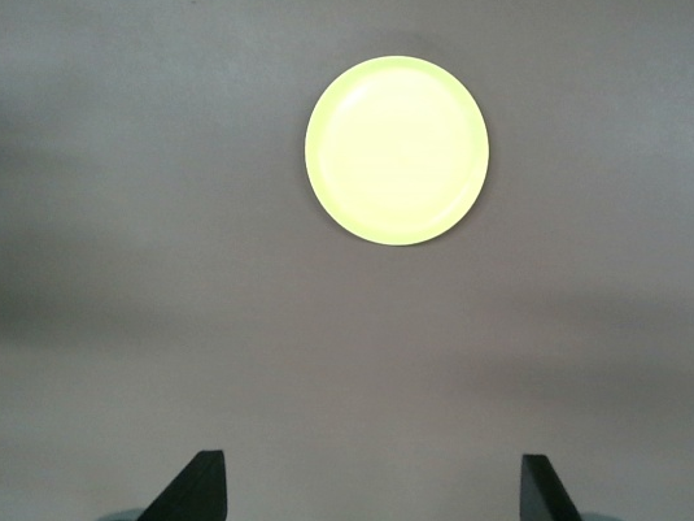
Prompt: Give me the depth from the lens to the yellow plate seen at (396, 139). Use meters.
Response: 0.51

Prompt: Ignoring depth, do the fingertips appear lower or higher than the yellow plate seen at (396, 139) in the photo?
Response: lower

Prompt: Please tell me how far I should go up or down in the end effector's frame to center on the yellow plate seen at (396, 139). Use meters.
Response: 0.17 up

